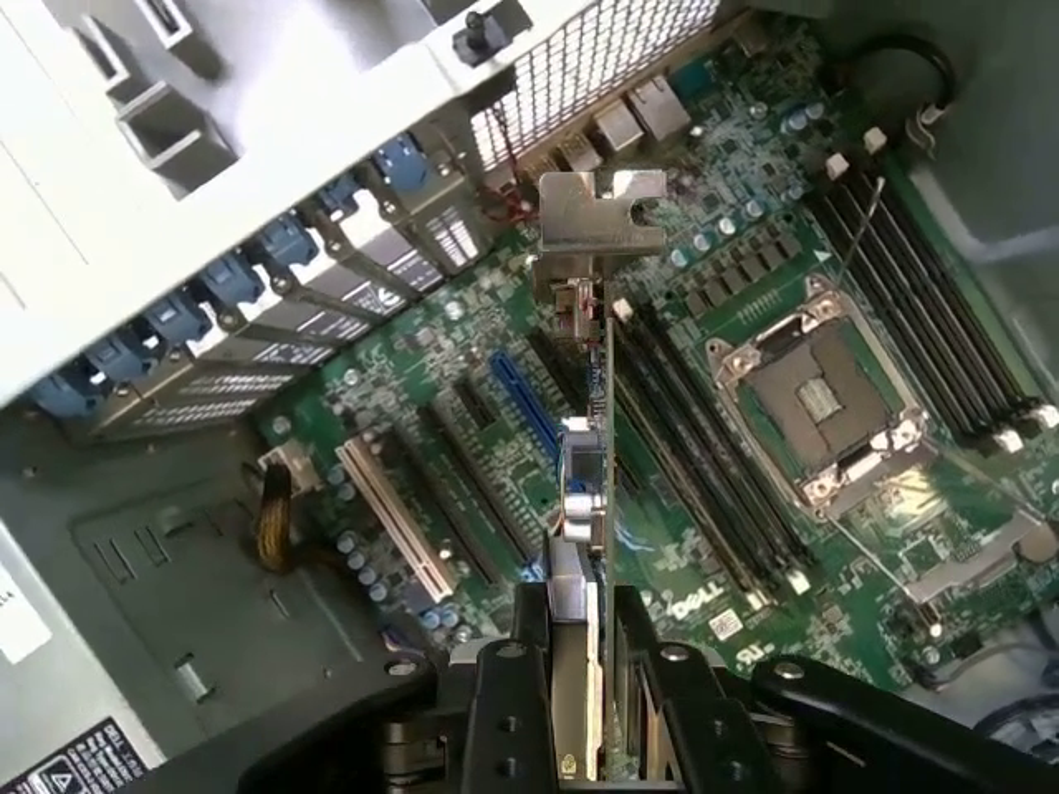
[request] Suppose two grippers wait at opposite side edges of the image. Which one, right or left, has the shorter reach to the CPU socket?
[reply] Right
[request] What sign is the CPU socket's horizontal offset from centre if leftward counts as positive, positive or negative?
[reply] Negative
